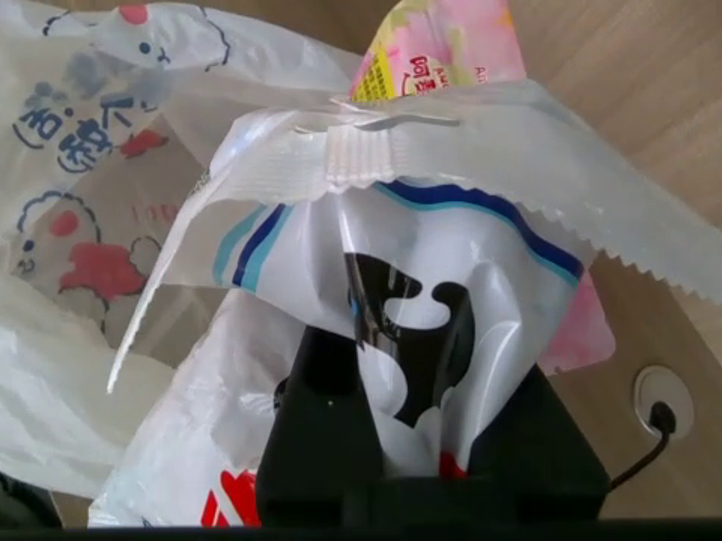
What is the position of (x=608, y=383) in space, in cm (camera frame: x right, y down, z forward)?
(19.9, 9.2, 39.9)

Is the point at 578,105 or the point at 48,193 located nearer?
the point at 48,193

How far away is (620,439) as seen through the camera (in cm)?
38.5

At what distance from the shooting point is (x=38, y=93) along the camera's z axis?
0.894 feet

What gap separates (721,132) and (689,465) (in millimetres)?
260

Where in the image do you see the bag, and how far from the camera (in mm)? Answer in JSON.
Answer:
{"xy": [36, 179], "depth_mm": 283}

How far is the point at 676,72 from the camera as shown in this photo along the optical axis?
0.371m

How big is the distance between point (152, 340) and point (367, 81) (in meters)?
0.197

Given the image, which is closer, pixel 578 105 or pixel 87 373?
pixel 87 373

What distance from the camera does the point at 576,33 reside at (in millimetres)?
419

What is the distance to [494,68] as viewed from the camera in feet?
0.688

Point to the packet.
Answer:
(427,271)

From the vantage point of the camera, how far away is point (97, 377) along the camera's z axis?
19.0 cm

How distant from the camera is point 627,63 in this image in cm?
39.6

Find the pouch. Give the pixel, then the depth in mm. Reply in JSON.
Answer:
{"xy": [436, 60], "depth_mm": 210}

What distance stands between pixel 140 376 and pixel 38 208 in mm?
146

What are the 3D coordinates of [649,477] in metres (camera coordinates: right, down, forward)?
(0.224, 0.161, 0.384)

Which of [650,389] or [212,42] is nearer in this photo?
[212,42]

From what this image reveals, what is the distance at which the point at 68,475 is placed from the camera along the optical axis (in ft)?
0.635

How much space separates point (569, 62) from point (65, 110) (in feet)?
1.304
